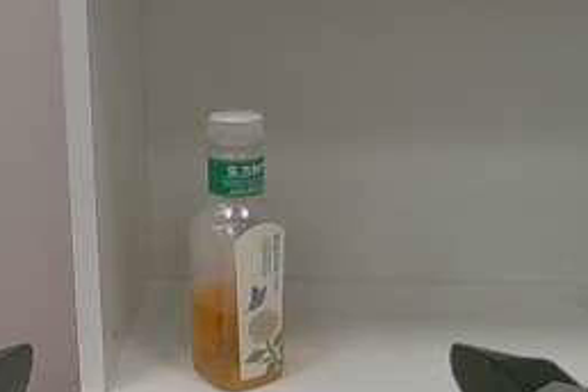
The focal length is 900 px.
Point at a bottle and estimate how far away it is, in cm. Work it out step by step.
Pixel: (235, 247)
Edges: (192, 251), (283, 251)
Size in the image = 283 - 192 = 91 px
Real size ≈ 6.6 cm
Distance from the camera = focal length * real size / size in the image = 900 * 6.6 / 91 = 65.3 cm
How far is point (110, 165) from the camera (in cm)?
68.0
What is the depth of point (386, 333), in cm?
76.1
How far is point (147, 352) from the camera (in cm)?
73.3
